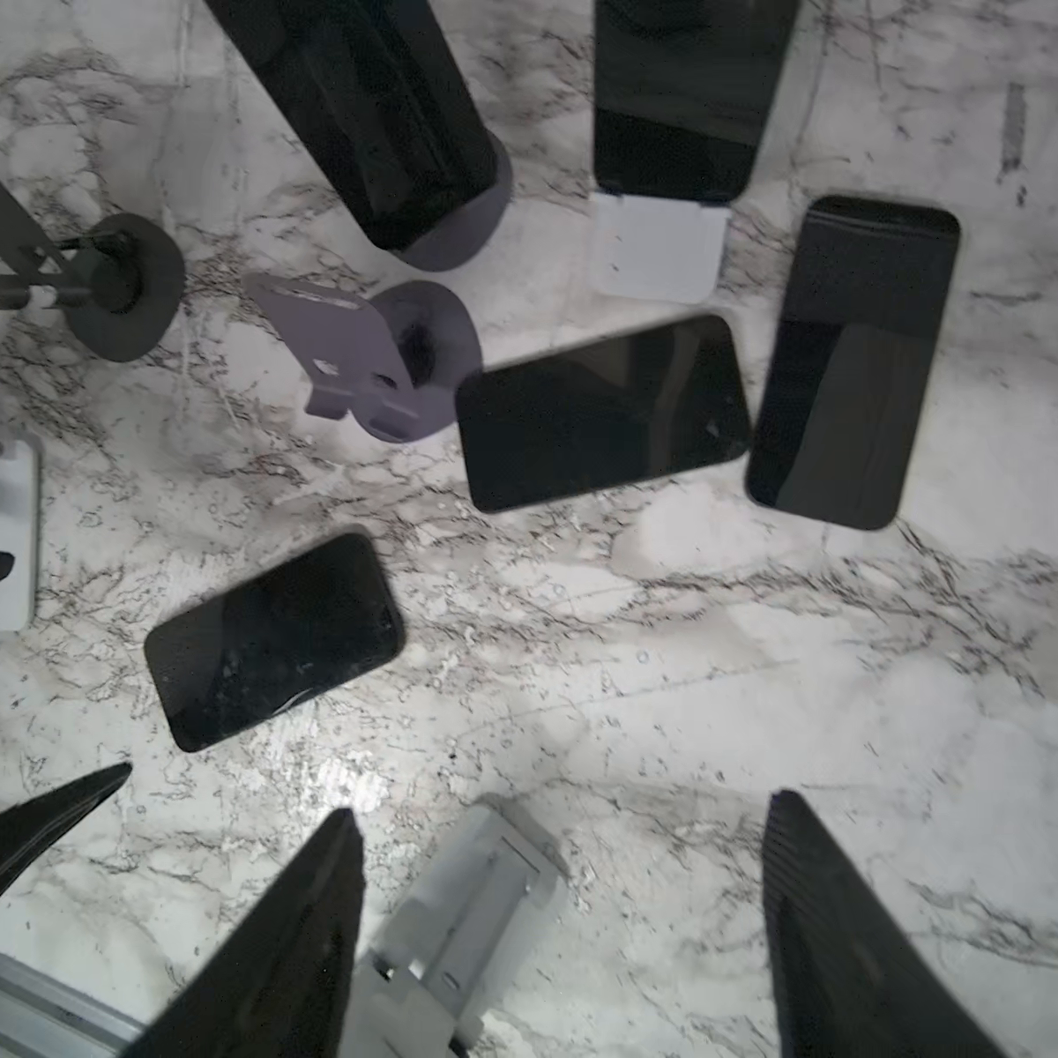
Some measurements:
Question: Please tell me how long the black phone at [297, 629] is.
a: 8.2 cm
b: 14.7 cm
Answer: b

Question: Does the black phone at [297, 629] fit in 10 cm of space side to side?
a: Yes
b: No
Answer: a

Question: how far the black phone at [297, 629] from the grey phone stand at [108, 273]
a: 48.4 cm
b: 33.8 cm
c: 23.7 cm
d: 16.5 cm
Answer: c

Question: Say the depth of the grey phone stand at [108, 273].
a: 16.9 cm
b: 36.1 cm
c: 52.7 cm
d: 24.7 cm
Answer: b

